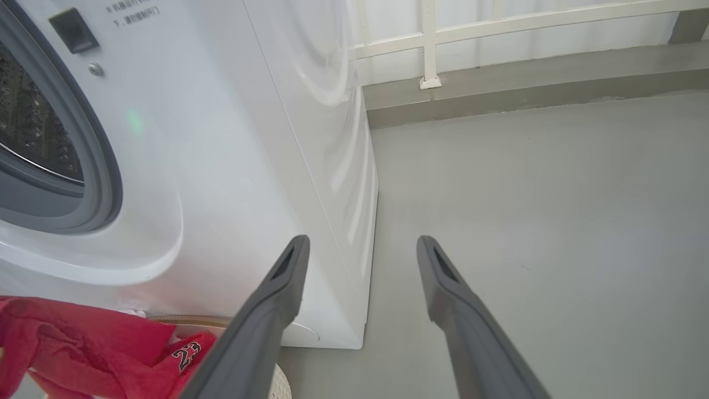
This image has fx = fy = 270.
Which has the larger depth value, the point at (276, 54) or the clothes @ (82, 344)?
clothes @ (82, 344)
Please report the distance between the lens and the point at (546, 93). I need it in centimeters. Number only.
82.4
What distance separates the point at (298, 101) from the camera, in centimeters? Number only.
24.0
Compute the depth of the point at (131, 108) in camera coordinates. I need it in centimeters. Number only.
18.9
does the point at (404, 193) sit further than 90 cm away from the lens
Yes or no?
No
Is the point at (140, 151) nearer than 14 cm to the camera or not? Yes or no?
No
